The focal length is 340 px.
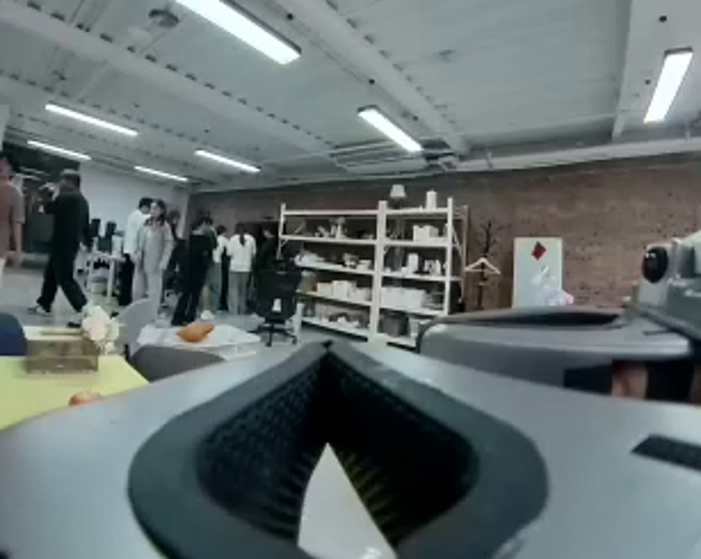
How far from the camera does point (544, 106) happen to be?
3199mm

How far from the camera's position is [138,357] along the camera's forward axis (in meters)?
1.13

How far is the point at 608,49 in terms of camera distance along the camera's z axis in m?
2.09

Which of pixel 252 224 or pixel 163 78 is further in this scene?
pixel 252 224

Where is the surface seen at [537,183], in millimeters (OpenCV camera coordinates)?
(2484, -1138, 4176)

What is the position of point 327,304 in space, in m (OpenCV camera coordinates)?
(-0.359, 0.405, 5.627)

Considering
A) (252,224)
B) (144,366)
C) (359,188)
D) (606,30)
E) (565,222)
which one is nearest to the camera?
(144,366)

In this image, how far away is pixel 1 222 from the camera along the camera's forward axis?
1.96m

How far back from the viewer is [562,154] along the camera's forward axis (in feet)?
12.46

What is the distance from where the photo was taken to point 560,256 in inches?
141.64

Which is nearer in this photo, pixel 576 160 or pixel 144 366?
pixel 144 366

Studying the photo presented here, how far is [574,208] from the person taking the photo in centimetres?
396.6

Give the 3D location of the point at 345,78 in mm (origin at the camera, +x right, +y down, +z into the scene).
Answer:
(-16, -1944, 2975)

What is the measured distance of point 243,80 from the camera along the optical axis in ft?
10.07

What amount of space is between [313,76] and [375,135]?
174.5 centimetres

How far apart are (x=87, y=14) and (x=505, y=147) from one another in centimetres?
503.1

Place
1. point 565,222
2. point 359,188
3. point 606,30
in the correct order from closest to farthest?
point 606,30 < point 565,222 < point 359,188

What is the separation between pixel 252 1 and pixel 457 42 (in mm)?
1658

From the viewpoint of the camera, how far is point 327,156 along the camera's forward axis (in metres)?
5.04

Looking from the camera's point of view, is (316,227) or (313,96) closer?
(313,96)

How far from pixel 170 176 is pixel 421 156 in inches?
175.51

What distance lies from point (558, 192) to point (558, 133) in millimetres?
758

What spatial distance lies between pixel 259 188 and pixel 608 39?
19.008 ft
